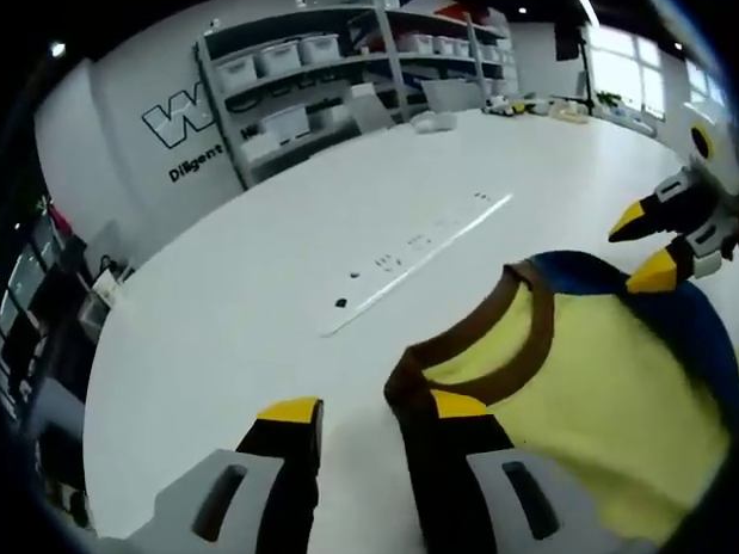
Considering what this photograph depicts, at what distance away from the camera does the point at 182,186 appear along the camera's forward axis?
64.04 inches

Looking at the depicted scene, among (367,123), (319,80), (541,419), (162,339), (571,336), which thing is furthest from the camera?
(319,80)

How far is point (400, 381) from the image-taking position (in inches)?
5.04

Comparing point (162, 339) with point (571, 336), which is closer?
point (571, 336)

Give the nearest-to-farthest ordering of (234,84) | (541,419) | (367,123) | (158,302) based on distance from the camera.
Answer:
(541,419), (158,302), (234,84), (367,123)

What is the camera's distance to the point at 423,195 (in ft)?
1.095

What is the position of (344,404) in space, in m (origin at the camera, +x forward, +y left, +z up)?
(0.148, 0.017, -0.081)

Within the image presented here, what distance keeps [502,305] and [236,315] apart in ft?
0.811

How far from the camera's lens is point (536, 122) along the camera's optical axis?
659 millimetres

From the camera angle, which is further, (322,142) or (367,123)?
(322,142)

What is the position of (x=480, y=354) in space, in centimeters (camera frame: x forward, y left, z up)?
(14.7, -7.1, -4.9)

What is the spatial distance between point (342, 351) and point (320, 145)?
7.878ft

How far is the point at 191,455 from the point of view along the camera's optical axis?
126mm

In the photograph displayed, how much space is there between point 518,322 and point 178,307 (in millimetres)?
399

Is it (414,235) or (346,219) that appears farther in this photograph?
(346,219)

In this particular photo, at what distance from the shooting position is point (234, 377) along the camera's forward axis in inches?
7.07

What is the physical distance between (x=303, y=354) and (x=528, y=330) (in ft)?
0.543

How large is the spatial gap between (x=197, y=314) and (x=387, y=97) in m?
3.044

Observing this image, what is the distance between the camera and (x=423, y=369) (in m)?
0.144

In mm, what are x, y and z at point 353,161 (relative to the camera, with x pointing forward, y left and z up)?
(551, 37, 270)

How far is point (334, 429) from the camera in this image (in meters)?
0.136

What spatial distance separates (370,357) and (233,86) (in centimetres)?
189.5

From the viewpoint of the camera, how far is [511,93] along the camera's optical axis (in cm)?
293.7
